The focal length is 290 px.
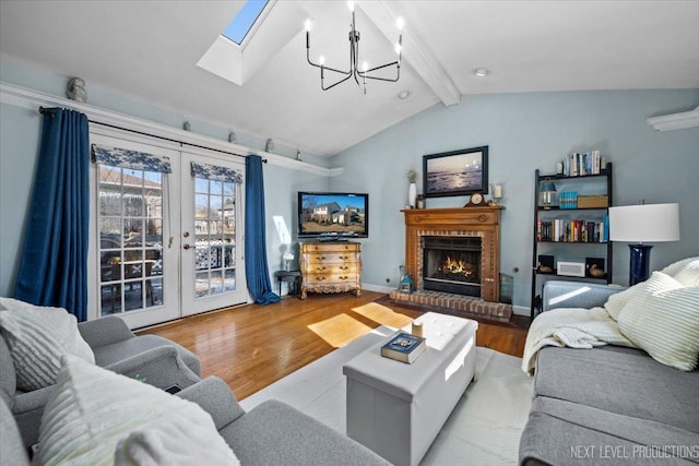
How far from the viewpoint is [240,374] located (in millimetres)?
2242

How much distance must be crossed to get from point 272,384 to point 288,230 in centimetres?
301

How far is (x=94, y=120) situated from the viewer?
9.01 feet

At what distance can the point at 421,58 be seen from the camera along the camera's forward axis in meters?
3.02

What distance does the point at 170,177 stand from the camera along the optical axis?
3.37m

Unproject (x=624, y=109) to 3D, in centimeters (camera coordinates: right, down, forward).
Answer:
(300, -135, 320)

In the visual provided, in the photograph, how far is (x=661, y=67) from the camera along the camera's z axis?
2.64 meters

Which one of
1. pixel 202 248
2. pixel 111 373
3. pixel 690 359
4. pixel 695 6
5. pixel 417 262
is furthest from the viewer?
pixel 417 262

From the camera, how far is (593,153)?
3219mm

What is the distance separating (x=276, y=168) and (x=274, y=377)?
10.6ft

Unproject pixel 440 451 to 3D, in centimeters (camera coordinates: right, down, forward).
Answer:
(46, 111, 149)

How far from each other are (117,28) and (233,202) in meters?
2.11

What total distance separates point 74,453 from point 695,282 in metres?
2.62

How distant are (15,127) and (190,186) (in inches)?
56.6

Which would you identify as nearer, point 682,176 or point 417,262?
point 682,176

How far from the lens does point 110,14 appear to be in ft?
7.27

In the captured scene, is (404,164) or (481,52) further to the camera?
(404,164)

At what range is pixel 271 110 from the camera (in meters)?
3.76

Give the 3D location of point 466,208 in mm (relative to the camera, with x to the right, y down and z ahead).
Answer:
(1598, -327, 3984)

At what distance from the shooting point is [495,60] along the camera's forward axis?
3.04m

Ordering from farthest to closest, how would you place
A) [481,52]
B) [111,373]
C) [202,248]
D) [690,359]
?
[202,248] > [481,52] > [690,359] > [111,373]

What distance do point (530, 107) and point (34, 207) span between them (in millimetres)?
5272

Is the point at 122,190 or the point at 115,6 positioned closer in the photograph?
the point at 115,6
